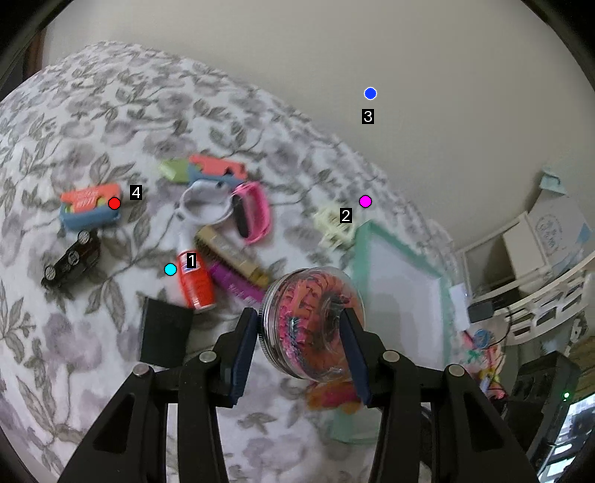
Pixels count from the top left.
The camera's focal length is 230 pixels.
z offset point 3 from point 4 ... 21.8 centimetres
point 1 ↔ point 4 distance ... 8.7 centimetres
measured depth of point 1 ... 18.9 centimetres
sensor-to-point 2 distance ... 39.7 centimetres
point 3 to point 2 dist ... 24.7 centimetres
